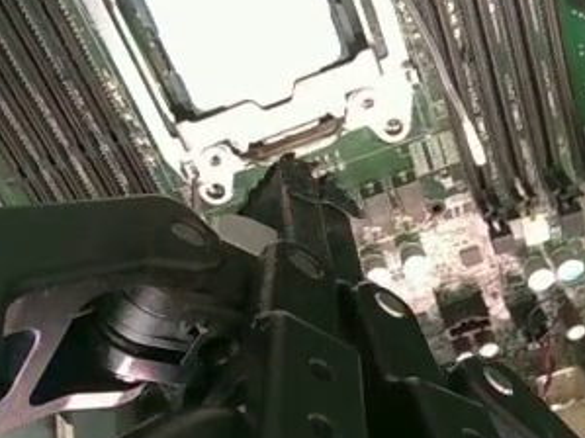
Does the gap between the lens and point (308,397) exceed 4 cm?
yep
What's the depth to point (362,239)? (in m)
0.248 m
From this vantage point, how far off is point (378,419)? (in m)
0.104 m
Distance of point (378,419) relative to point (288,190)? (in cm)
5.6 cm
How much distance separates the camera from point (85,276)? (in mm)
92 mm
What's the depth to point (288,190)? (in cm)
14.8 cm
